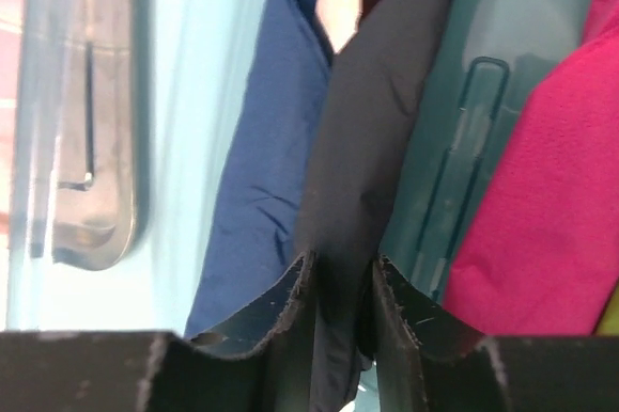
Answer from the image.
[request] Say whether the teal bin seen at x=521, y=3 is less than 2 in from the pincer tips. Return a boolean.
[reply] false
